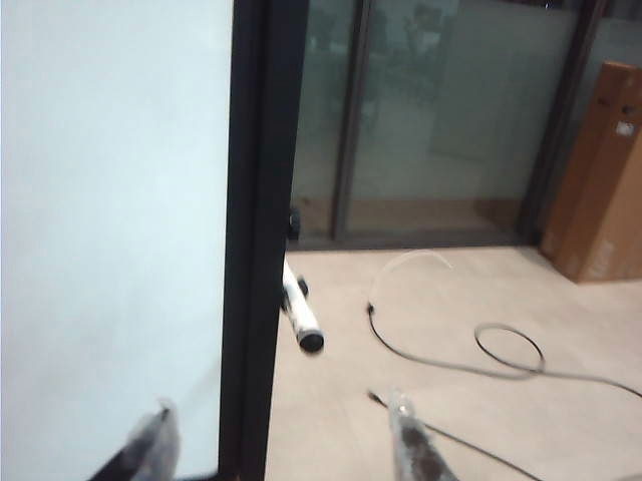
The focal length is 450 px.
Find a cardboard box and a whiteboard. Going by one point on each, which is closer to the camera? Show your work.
Cardboard box: pixel (602, 180), depth ≈ 215.5 cm
Whiteboard: pixel (101, 200), depth ≈ 25.6 cm
Compare the depths: 25.6 < 215.5
Closer: whiteboard
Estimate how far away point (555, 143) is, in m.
2.284
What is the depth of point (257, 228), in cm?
27.6
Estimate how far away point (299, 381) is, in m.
1.430
